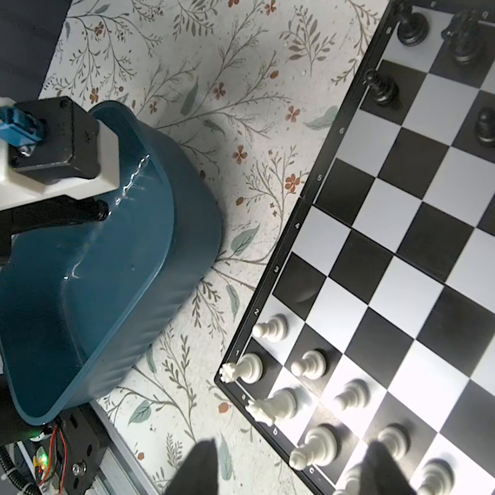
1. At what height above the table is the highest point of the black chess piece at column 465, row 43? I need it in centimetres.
Its top is 2.5cm up.
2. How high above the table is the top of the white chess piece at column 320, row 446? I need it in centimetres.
It reaches 4.8cm.
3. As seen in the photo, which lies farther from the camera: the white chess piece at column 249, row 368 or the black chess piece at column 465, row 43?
The white chess piece is further.
